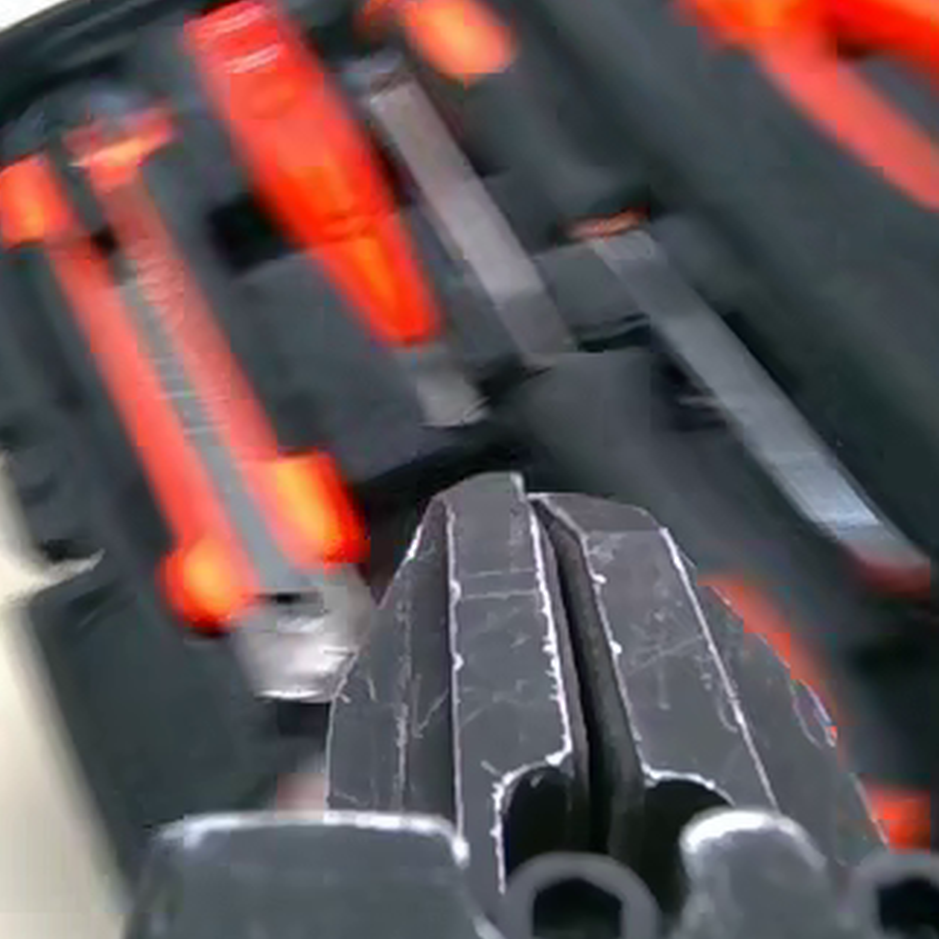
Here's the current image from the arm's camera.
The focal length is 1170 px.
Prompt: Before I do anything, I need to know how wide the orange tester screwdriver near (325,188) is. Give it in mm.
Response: About 21 millimetres.

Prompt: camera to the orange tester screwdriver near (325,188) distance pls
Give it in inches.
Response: 9.1 inches, roughly.

